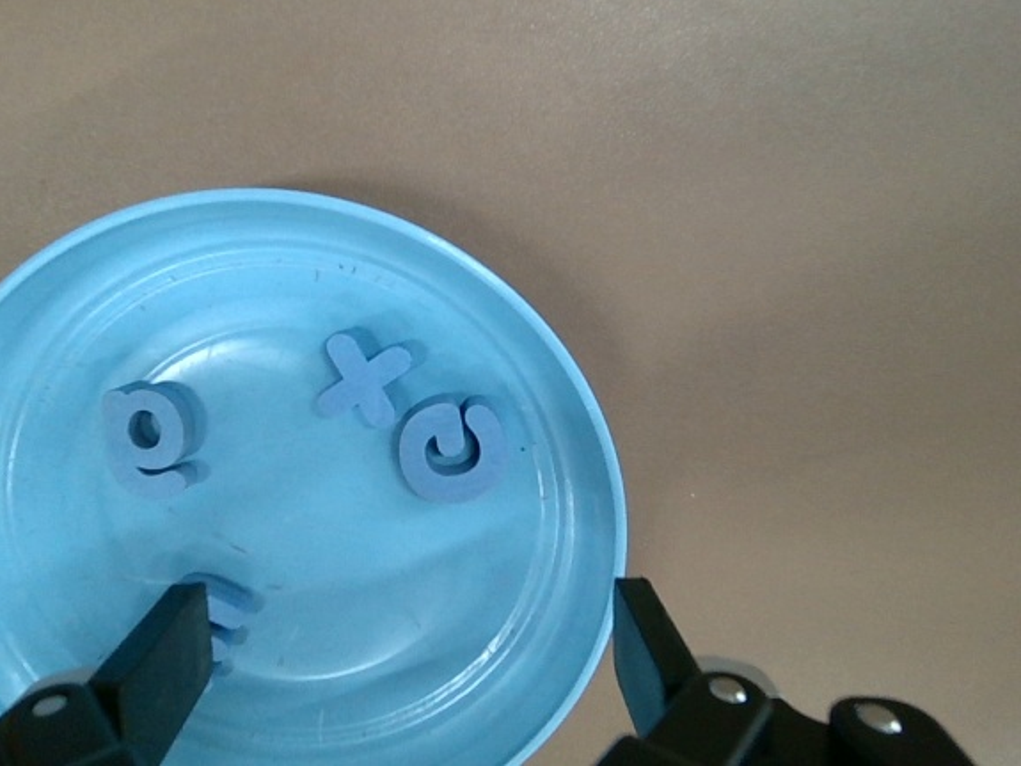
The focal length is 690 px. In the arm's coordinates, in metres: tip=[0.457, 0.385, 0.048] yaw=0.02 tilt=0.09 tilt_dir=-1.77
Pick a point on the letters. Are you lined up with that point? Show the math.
Letters: pixel (453, 450)
Spot straight below the gripper: (422, 507)
Error right in the image ≈ 0.009 m
Error up in the image ≈ 0.020 m
Image right, in the arm's axes = (cos(yaw), sin(yaw)) = (cos(0.02), sin(0.02)) = (1.000, 0.020)
Image up, in the arm's axes = (-sin(yaw), cos(yaw)) = (-0.020, 1.000)
Move = error right × image right + error up × image up = 0.009 × (1.000, 0.020) + 0.020 × (-0.020, 1.000) = (0.009, 0.020) m
New position = tip + move = (0.457, 0.385) + (0.009, 0.020) = (0.466, 0.405) m
Length of the move = √(0.009² + 0.020²) = 0.022 m
Lined up (within 0.02 m)? 0.022 ≥ 0.02, so no
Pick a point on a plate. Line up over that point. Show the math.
Plate: pixel (29, 358)
Spot straight below the gripper: (422, 507)
Error right in the image ≈ -0.109 m
Error up in the image ≈ 0.050 m
Image right, in the arm's axes = (cos(yaw), sin(yaw)) = (cos(0.02), sin(0.02)) = (1.000, 0.020)
Image up, in the arm's axes = (-sin(yaw), cos(yaw)) = (-0.020, 1.000)
Move = error right × image right + error up × image up = -0.109 × (1.000, 0.020) + 0.050 × (-0.020, 1.000) = (-0.110, 0.048) m
New position = tip + move = (0.457, 0.385) + (-0.110, 0.048) = (0.347, 0.433) m
Length of the move = √((-0.110)² + 0.048²) = 0.120 m
Lined up before moving (within 0.02 m)? 0.120 ≥ 0.02, so no
